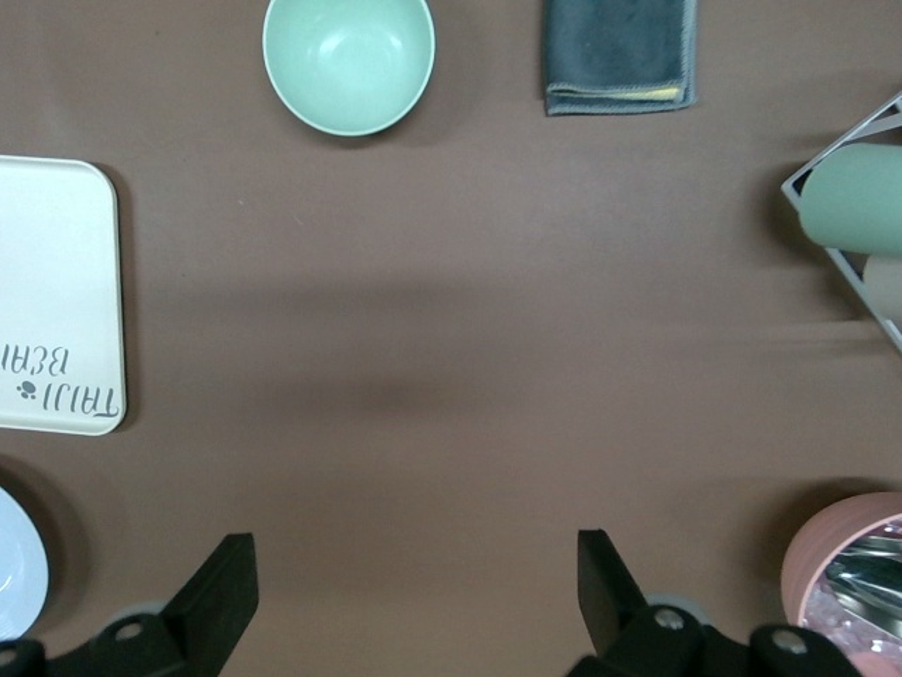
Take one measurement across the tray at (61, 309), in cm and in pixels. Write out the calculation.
Real span ≈ 26.7 cm
Edge pixels: (62, 160), (62, 432)
Span in the image = 432 − 160 = 272 px
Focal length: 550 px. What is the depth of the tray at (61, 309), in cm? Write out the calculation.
Depth = focal length × real span ÷ span in the image = 550 × 26.7 ÷ 272 = 54.0 cm
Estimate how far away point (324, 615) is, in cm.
57.4
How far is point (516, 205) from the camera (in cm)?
48.3
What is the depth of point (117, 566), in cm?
58.1
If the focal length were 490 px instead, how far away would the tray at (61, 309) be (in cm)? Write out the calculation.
Depth = focal length × real span ÷ span in the image = 490 × 26.7 ÷ 272 = 48.1 cm
